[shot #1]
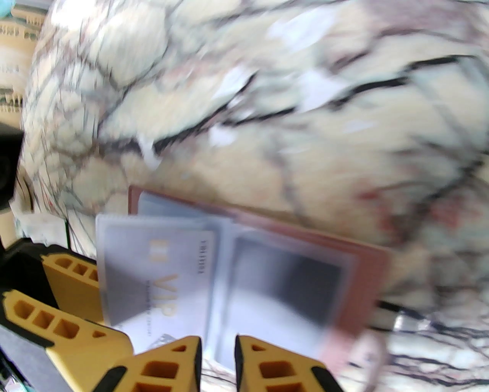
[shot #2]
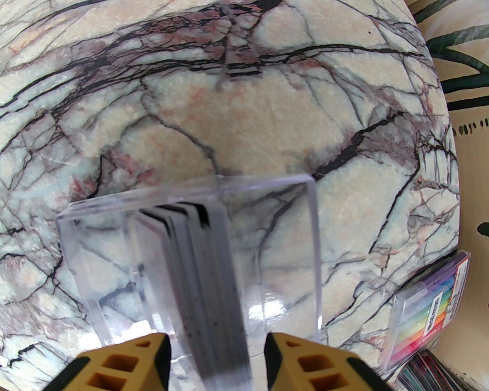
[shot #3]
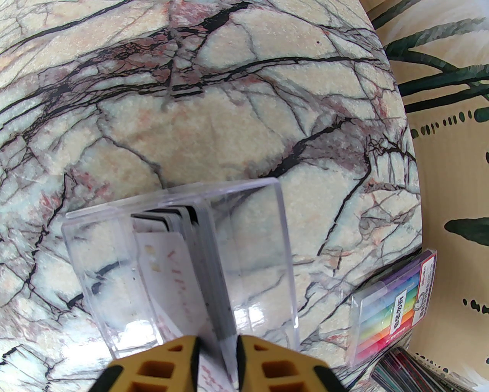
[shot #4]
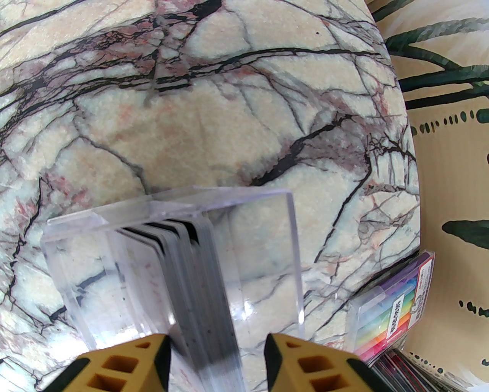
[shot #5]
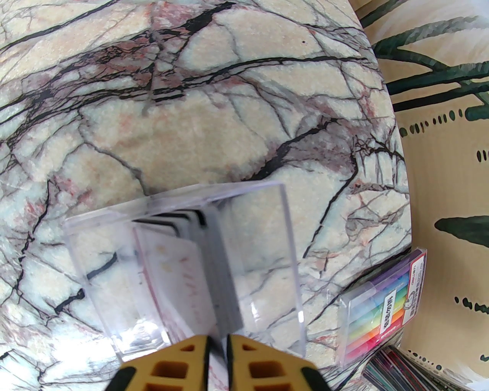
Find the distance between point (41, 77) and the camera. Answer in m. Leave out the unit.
0.128
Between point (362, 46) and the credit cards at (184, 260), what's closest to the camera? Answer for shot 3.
credit cards at (184, 260)
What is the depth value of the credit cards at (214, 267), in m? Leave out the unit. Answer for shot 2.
0.083
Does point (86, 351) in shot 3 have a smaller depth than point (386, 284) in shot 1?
no
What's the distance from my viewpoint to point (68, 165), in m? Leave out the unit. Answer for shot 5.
0.139
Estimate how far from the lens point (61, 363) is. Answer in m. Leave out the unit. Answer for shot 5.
0.140
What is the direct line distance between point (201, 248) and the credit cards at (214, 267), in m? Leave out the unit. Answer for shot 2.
0.008
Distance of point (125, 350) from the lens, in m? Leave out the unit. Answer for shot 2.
0.067
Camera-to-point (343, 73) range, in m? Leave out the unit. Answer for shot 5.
0.186
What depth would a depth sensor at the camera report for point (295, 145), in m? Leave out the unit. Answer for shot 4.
0.159
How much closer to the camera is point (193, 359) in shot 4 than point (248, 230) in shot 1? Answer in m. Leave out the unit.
0.037
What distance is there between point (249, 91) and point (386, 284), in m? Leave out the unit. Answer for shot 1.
0.114
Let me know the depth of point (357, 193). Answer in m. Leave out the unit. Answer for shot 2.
0.154
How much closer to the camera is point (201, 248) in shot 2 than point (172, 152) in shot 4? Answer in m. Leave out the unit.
0.058
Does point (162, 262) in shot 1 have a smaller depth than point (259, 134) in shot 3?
yes
